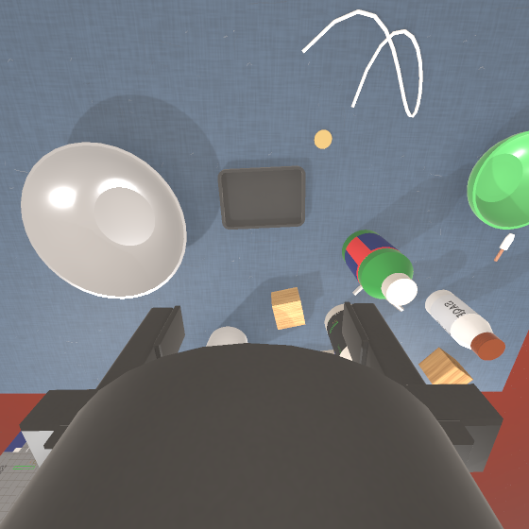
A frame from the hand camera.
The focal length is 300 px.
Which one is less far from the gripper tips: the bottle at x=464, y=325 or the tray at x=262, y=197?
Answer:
tray
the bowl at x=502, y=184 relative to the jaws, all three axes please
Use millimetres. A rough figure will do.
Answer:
289 to the right, 21 up, 265 forward
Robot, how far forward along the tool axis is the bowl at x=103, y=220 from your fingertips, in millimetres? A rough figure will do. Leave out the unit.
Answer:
252
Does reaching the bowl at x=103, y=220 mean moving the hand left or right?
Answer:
left
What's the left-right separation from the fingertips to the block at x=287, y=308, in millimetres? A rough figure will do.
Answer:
29 to the right
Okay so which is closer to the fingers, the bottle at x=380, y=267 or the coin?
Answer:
bottle
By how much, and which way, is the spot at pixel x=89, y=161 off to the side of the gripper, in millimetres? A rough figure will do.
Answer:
193 to the left
